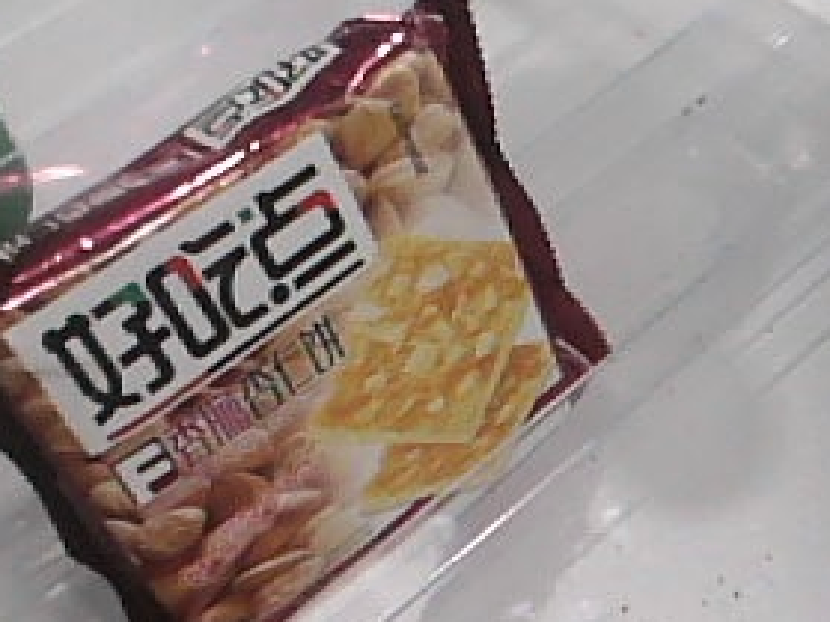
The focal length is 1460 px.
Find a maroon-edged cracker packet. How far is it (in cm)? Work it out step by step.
Pixel: (296, 325)
Endpoints: (44, 503), (512, 175)
Size in the image = sqrt((512 - 44)^2 + (503 - 175)^2) = 571 px
Actual size ≈ 13.6 cm
Distance from the camera = focal length * actual size / size in the image = 1460 * 13.6 / 571 = 34.8 cm
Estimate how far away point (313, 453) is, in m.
0.350
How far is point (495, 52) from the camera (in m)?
0.519
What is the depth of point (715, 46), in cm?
51.4
